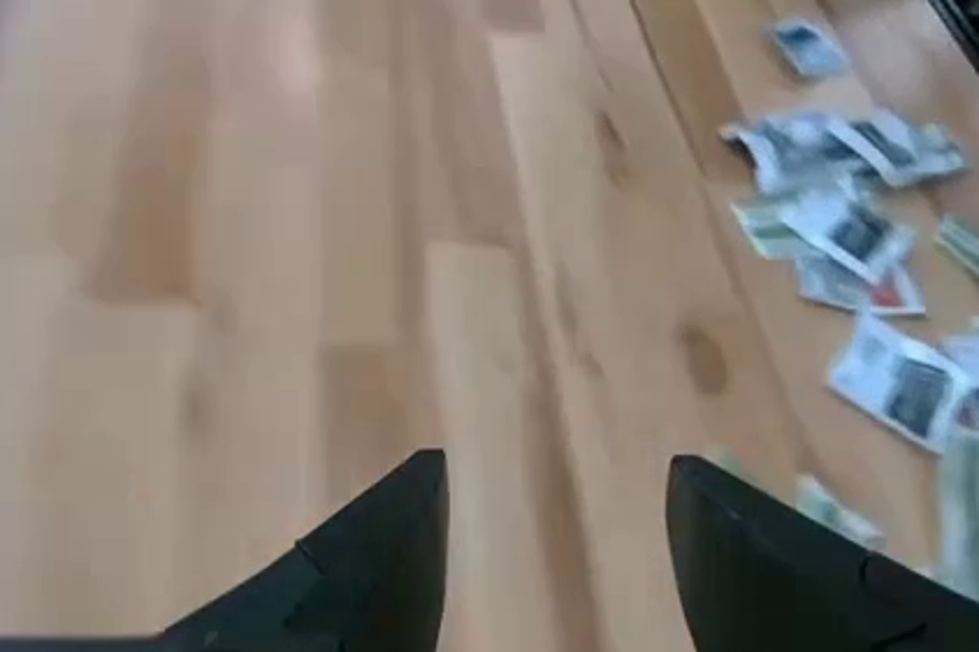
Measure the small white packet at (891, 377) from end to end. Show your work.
True size: about 5.2 cm
Opposite edges: (843, 351), (957, 413)
Size in pixels = sqrt((957 - 843)^2 + (413 - 351)^2) = 130 px
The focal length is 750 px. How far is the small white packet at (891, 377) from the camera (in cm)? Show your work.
Distance = focal length * true size / size in pixels = 750 * 5.2 / 130 = 30.0 cm
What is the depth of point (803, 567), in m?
0.071
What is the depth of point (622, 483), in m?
0.265
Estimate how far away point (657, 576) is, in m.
0.249
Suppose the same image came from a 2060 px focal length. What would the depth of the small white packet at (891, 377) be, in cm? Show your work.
Distance = focal length * true size / size in pixels = 2060 * 5.2 / 130 = 82.4 cm
